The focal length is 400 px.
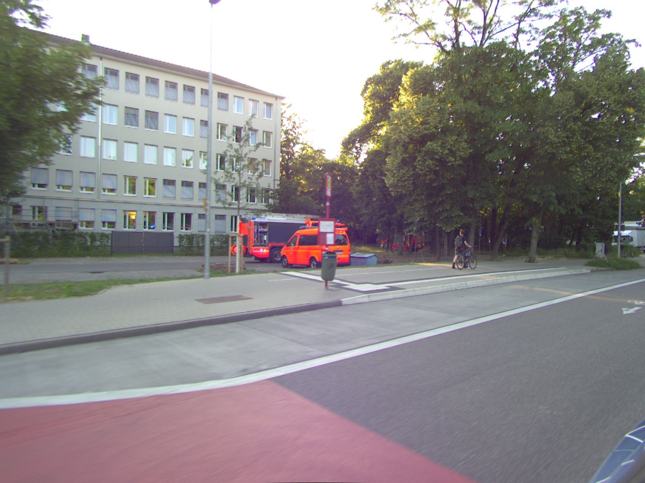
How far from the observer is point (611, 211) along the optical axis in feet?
123

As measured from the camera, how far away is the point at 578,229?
44.1 metres

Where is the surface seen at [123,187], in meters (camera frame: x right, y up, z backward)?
(-19.13, 4.99, -38.24)

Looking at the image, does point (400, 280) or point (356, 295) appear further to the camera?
point (400, 280)

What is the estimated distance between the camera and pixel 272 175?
152 feet

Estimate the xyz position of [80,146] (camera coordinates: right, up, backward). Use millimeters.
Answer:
(-22146, 8345, -36155)

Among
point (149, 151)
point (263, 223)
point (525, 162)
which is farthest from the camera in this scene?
point (149, 151)

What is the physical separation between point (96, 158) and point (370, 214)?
2617 cm

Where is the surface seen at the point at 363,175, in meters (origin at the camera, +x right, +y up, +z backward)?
(4.13, 6.38, -40.17)

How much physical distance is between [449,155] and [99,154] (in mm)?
31426

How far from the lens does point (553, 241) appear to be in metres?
41.9

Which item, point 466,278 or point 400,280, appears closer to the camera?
point 400,280

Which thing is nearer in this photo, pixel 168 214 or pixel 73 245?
pixel 73 245

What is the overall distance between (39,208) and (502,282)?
41.8 meters

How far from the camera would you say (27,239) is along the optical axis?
26393mm

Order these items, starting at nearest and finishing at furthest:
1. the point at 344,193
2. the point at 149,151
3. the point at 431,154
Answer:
the point at 431,154 → the point at 149,151 → the point at 344,193

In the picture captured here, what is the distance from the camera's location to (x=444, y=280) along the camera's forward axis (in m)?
13.5

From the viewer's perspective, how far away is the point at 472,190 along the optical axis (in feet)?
79.8

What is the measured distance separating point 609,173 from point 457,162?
827 centimetres

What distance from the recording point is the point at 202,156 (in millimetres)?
42169

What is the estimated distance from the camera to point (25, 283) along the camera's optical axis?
1212cm

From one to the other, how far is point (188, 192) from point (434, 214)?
26426 mm

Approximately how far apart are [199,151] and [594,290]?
125 ft
